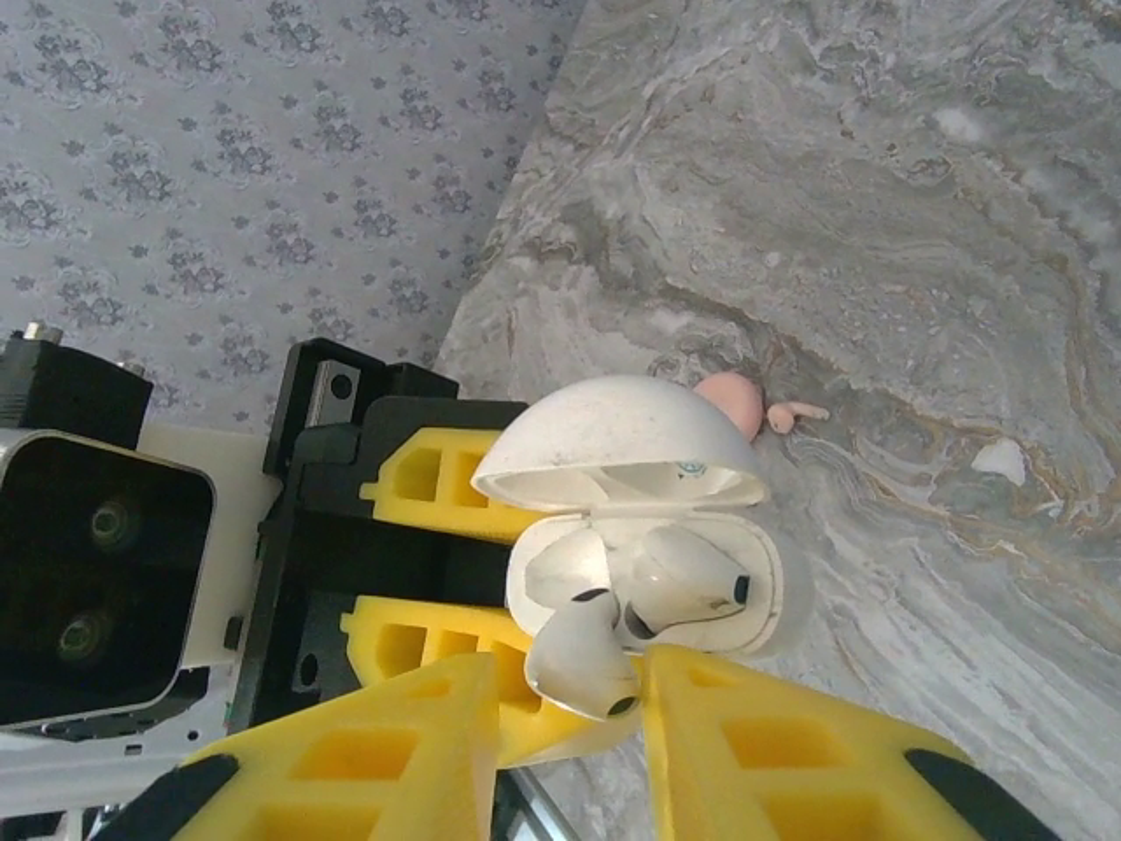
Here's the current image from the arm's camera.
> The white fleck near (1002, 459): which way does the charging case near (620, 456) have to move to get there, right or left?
right
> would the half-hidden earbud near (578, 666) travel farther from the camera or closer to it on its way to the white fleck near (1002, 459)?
farther
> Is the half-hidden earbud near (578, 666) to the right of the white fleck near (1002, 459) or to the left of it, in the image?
left
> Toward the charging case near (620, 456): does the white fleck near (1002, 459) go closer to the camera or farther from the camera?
closer
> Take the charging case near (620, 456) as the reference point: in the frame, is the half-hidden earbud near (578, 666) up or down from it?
down
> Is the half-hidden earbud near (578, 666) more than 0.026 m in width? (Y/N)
N
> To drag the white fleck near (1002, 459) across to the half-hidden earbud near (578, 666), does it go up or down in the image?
down
